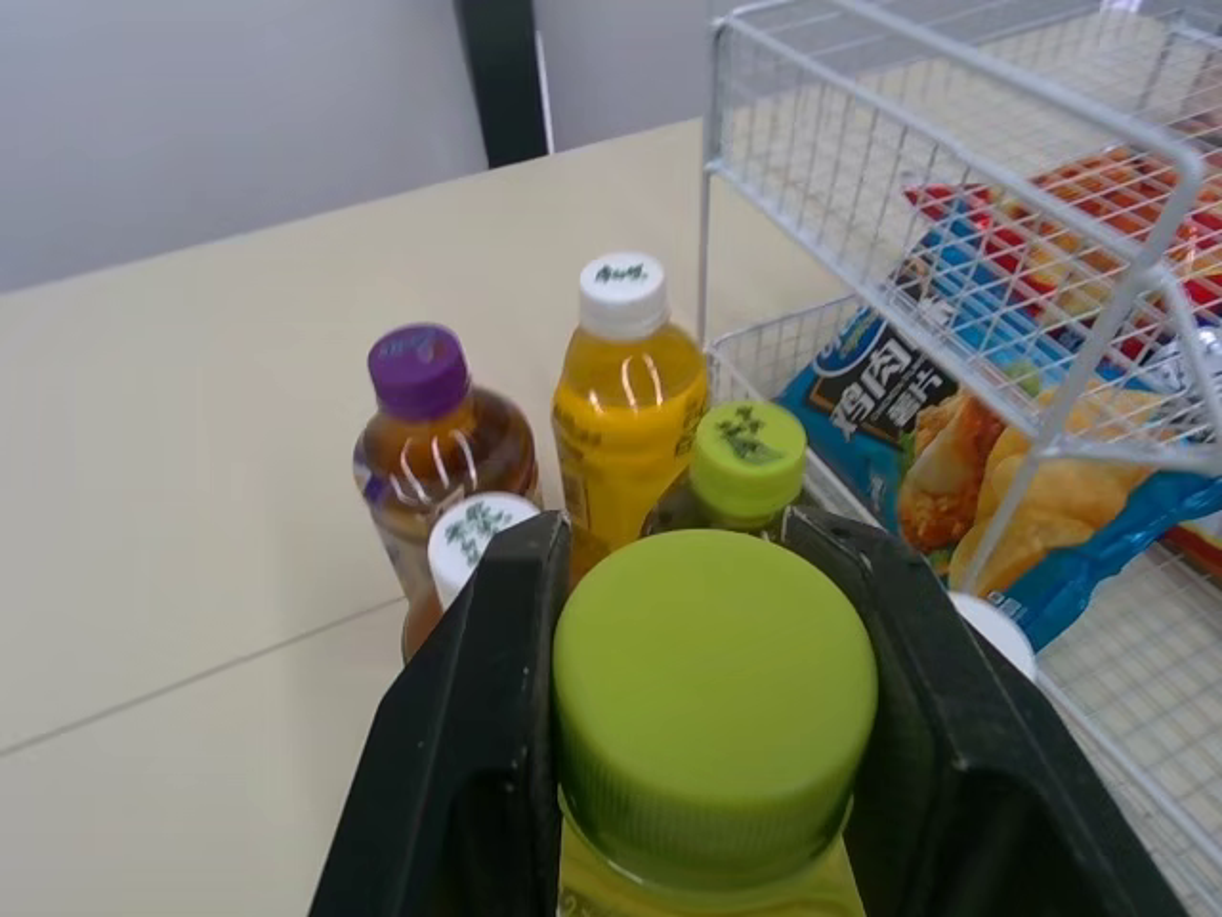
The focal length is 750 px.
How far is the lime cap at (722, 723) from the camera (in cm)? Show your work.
Physical size ≈ 2.7 cm
Opposite edges: (560, 723), (873, 723)
Size in the image = 873 - 560 = 313 px
Distance from the camera = focal length * physical size / size in the image = 750 * 2.7 / 313 = 6.5 cm
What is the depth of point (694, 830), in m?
0.062
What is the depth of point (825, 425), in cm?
34.5
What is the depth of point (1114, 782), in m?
0.308
